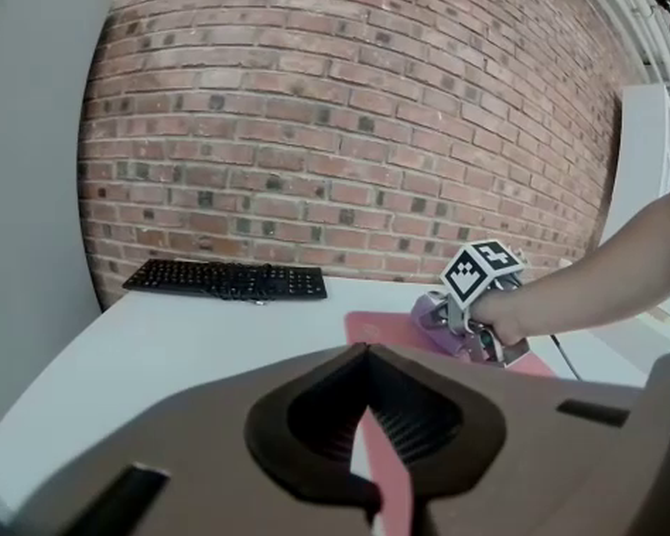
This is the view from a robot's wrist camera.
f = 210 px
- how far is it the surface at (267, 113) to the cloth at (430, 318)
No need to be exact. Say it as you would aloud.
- fifty-five centimetres
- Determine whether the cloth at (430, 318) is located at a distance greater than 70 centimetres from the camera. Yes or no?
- no
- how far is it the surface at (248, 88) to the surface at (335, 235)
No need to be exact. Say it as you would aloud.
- forty-two centimetres
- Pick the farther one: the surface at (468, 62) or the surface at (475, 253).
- the surface at (468, 62)
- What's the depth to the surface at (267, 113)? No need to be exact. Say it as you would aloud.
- forty-two centimetres
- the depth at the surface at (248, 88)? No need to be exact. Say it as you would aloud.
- thirty-nine centimetres
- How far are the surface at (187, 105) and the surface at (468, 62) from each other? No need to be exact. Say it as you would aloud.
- seventy-six centimetres
